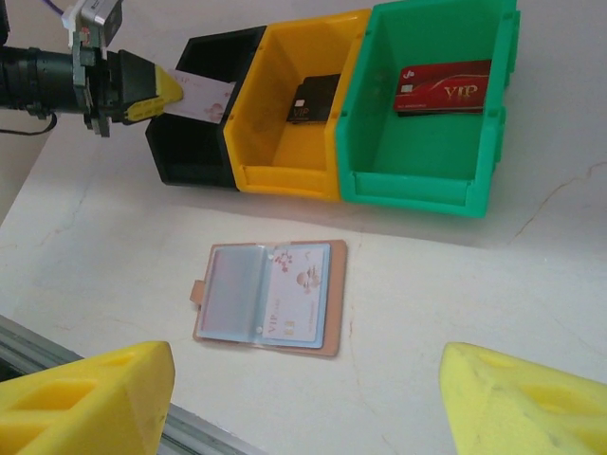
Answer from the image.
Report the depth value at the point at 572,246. 27.3 centimetres.
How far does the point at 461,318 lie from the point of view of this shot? 28.8 centimetres.
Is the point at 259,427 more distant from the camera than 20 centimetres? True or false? True.
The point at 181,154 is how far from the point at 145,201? 9.7 centimetres.
